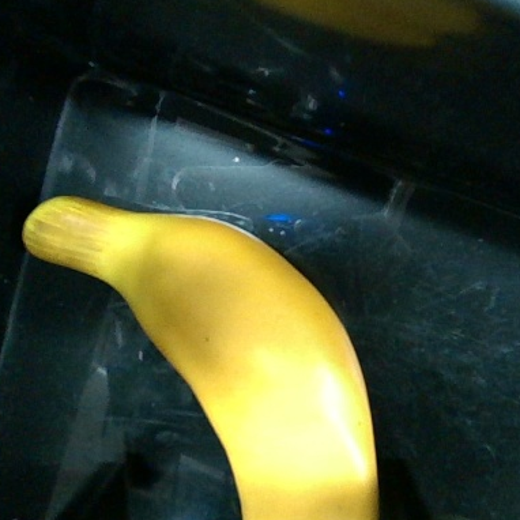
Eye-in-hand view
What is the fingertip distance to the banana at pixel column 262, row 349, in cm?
My estimate: 7.4 centimetres.
